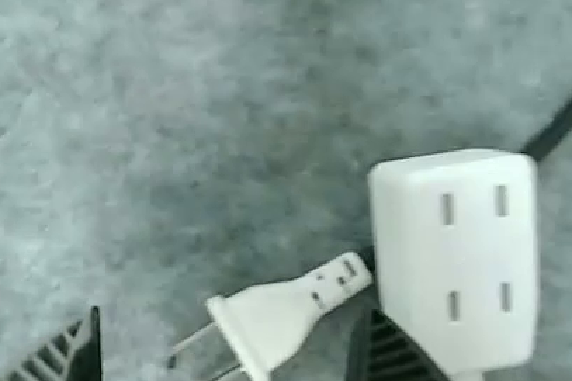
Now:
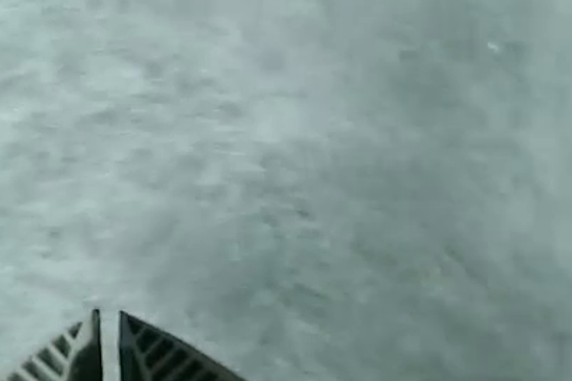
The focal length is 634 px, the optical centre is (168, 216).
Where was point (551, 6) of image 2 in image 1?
out of view
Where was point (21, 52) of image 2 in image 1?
out of view
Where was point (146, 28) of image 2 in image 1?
out of view
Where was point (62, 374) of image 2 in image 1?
on the gripper
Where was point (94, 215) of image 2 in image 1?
out of view
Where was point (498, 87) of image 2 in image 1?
out of view
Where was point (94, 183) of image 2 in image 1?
out of view
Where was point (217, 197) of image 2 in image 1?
out of view
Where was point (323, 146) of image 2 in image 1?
out of view
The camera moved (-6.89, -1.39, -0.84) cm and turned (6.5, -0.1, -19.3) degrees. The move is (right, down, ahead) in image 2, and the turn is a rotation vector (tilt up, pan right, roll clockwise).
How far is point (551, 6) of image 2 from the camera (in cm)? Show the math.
Same point in image 1: out of view, so can't triangulate
Estimated depth ≈ 16.2 cm
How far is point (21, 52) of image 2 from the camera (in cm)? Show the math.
Same point in image 1: out of view, so can't triangulate
Estimated depth ≈ 17.3 cm
